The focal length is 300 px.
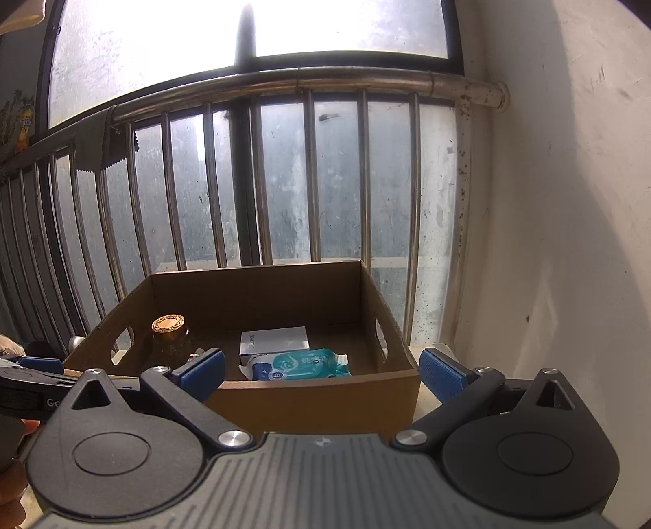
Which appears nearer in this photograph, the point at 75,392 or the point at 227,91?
the point at 75,392

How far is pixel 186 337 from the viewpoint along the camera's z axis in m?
0.403

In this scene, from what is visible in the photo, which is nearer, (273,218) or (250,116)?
(250,116)

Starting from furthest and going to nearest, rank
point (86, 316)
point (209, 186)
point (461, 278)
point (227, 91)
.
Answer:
1. point (86, 316)
2. point (461, 278)
3. point (209, 186)
4. point (227, 91)

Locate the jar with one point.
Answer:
[169, 330]

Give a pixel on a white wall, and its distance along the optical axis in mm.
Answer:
(562,204), 421 mm

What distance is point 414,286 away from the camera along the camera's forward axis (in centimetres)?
74.3

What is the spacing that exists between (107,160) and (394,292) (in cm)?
84.7

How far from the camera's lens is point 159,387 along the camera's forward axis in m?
0.074

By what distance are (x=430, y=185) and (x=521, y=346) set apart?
0.459 meters

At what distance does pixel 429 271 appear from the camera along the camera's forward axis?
0.803 metres

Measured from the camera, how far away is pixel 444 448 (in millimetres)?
52

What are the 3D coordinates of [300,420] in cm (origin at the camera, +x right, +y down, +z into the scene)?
(-2.0, 12.0, 23.7)

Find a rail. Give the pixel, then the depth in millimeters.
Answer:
[285,81], 546 millimeters

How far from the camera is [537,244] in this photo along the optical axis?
0.515 meters

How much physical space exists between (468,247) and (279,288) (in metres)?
0.511

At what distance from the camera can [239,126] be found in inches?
24.86

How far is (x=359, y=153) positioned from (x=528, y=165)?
380mm

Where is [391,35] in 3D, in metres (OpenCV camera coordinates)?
(0.169, -0.617, 0.573)

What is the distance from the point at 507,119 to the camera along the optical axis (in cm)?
55.1
